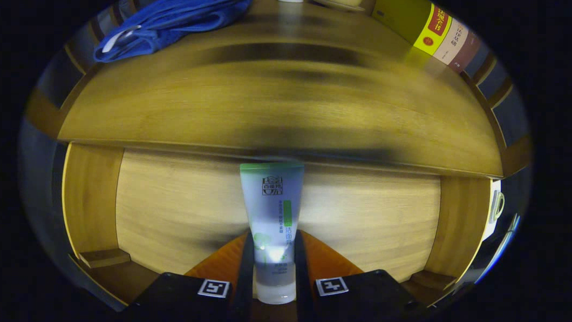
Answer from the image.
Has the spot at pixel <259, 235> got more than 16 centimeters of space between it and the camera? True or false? false
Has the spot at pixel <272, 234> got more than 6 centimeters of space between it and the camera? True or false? true
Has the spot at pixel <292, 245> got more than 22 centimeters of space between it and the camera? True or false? false
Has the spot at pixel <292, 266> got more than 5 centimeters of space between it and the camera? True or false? true
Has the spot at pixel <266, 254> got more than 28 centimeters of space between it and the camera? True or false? false
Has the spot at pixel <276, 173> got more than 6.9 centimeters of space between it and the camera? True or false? true
